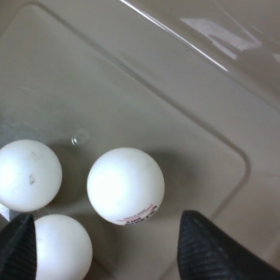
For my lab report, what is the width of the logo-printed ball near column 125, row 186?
1.5 inches.
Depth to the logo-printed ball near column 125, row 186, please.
6.7 inches.
